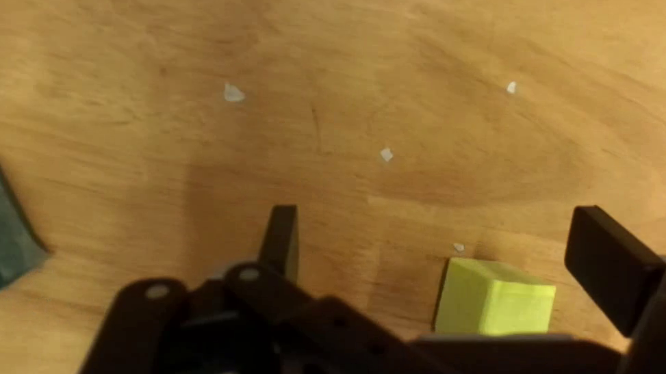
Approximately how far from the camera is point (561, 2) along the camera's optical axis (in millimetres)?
213

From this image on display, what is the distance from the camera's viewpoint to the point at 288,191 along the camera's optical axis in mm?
201

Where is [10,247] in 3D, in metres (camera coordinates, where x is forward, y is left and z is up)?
(0.167, 0.105, -0.020)

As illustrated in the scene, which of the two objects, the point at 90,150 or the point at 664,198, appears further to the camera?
the point at 664,198

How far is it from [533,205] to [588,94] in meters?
0.055

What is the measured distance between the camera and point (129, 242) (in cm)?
19.3

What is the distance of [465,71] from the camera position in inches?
8.22

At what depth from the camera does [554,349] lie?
9.4cm

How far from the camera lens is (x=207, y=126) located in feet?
0.635

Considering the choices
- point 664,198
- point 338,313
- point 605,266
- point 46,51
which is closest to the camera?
point 338,313

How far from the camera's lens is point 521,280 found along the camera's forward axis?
0.194 m

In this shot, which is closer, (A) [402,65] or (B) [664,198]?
(A) [402,65]

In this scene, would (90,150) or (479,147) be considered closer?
(90,150)

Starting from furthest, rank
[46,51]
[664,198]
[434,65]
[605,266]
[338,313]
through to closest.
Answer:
[664,198] > [434,65] > [46,51] > [605,266] > [338,313]

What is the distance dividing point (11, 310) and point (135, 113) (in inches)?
3.37

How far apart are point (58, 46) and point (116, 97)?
0.084 feet

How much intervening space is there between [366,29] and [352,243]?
0.087 m

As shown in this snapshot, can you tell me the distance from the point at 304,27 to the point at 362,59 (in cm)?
2.6

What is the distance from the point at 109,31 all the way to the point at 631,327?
0.630ft

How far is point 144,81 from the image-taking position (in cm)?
18.8

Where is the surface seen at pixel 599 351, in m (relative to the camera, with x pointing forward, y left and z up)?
(0.094, -0.051, -0.031)

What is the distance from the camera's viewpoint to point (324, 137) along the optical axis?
20.2 cm

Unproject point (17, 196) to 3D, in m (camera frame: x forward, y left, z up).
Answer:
(0.184, 0.113, -0.003)
